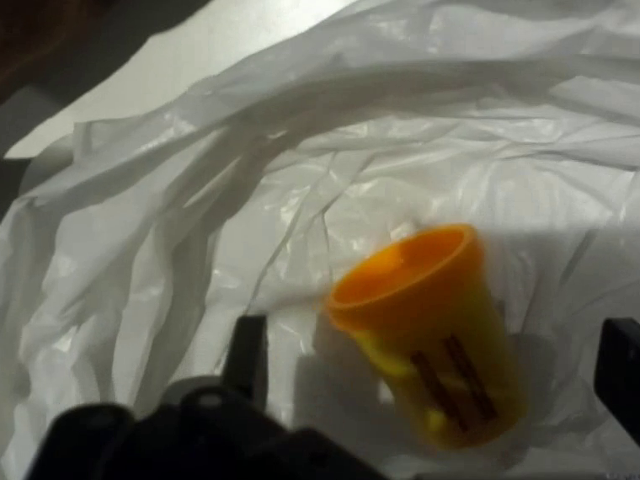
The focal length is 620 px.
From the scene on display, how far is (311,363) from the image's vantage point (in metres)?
0.222

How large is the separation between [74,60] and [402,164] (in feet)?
0.405

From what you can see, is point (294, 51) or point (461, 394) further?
point (461, 394)

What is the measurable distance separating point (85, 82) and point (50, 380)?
10.5cm

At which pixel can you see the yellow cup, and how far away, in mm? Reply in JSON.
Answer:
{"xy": [441, 349], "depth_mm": 170}

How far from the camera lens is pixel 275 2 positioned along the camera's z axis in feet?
0.687

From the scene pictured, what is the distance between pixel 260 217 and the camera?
21.5 cm

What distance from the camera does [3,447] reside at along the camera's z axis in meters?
0.193

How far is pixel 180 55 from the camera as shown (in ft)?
0.713

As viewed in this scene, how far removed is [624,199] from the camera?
195 mm

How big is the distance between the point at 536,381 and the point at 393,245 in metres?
0.068

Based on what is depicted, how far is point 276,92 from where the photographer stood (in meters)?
0.162

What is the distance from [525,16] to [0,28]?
0.142 meters

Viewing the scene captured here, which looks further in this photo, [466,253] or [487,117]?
[487,117]

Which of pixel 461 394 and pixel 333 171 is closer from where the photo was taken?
pixel 461 394

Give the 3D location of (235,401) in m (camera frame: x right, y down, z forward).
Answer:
(-0.016, 0.030, 0.113)

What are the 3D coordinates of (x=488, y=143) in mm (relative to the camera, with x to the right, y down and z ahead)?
(54, -31, 198)

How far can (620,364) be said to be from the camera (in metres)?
0.148
